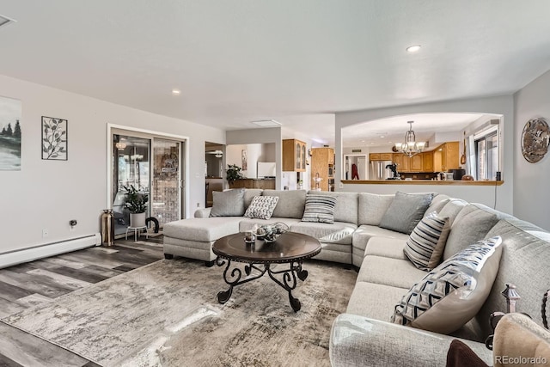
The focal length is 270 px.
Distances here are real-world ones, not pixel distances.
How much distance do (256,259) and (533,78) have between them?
14.5 ft

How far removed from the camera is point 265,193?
4.63 meters

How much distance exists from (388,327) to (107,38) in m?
3.13

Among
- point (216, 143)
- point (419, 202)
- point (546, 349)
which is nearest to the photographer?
point (546, 349)

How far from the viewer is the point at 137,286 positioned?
9.32 ft

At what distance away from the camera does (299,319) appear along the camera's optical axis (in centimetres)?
219

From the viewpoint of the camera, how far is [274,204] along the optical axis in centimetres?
434

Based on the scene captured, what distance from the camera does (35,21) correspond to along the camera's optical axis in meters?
2.24

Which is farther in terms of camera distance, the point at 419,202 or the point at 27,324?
the point at 419,202

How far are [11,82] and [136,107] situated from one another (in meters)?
1.78

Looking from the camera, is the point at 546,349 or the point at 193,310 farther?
the point at 193,310

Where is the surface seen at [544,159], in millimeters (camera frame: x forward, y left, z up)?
(3504, -3488, 311)

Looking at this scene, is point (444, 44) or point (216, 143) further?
point (216, 143)

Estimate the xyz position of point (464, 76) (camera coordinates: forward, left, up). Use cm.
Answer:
(360, -252, 142)

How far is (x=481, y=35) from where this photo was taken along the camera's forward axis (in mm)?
2504

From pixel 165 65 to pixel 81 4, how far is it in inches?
45.2

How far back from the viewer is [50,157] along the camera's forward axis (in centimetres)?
400

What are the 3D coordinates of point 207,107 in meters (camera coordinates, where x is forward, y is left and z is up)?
(5.16, 1.29, 1.44)

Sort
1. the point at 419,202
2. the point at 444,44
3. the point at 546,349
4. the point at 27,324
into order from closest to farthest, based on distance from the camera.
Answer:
1. the point at 546,349
2. the point at 27,324
3. the point at 444,44
4. the point at 419,202

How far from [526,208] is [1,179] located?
733 cm

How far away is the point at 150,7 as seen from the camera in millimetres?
2051

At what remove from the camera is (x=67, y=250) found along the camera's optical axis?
413 cm

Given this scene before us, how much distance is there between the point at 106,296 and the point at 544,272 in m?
3.16
